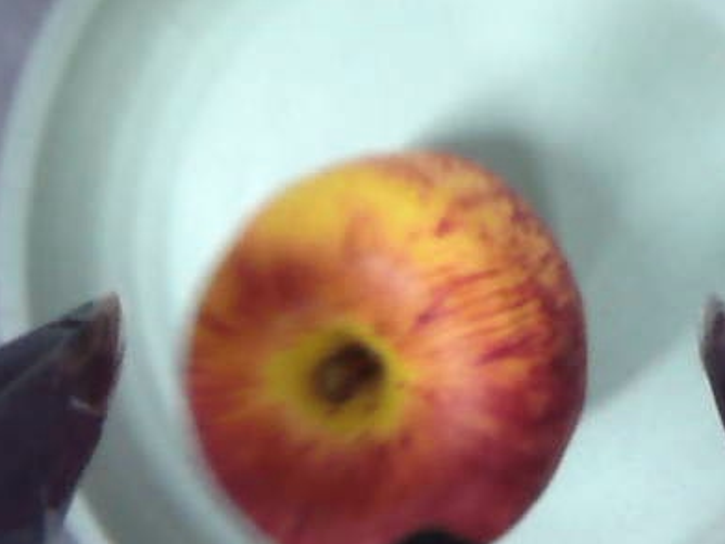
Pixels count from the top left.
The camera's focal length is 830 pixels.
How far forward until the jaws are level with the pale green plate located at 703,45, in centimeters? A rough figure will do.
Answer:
~6 cm
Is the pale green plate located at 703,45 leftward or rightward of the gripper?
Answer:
right
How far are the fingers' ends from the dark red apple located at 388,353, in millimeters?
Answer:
~14 mm
